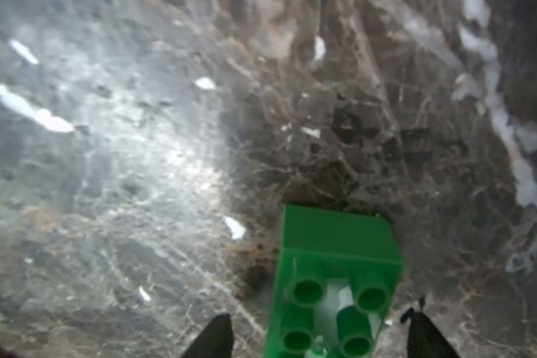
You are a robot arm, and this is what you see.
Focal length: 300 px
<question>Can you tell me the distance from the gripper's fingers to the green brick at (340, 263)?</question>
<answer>around 3.3 cm</answer>
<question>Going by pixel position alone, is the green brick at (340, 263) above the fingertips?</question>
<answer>yes</answer>
